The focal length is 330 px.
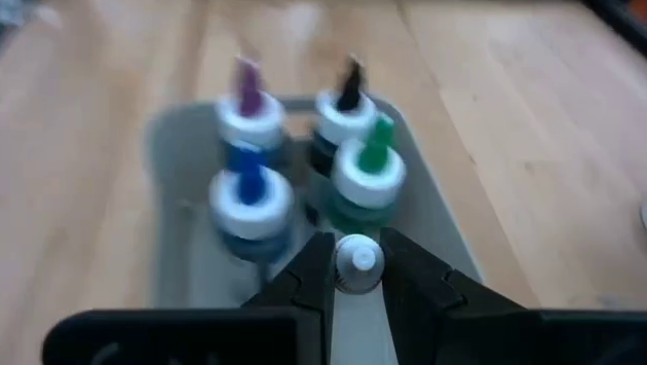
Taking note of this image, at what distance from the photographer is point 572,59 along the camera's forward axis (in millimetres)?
399

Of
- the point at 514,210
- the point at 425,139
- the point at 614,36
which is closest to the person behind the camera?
the point at 514,210

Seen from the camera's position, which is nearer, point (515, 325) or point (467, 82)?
point (515, 325)

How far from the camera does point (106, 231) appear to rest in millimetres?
215

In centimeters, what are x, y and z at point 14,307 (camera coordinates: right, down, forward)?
(-17.2, 7.0, 18.4)

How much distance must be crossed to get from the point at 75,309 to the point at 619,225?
0.383m

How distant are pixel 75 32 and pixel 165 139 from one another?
0.272m

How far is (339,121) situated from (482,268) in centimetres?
15.1

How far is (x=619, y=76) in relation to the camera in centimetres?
38.6

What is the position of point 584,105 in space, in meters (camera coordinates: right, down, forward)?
(0.275, -0.081, 0.346)

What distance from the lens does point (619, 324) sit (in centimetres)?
3.5

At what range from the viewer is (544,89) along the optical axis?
356 mm

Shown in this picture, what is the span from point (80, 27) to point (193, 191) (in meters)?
0.276

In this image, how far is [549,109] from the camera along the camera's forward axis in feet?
1.105

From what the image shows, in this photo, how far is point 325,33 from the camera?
0.378 m

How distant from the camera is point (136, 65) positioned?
31.4 centimetres

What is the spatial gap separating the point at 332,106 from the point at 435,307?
0.379 ft

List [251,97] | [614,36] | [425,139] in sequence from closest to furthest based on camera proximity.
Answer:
[251,97]
[425,139]
[614,36]

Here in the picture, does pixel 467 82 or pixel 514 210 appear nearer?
pixel 514 210

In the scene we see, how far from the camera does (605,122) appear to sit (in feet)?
1.093

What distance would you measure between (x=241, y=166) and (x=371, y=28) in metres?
0.340

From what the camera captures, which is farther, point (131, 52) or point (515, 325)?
point (131, 52)

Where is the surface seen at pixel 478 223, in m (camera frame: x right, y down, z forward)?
(0.116, 0.031, 0.247)
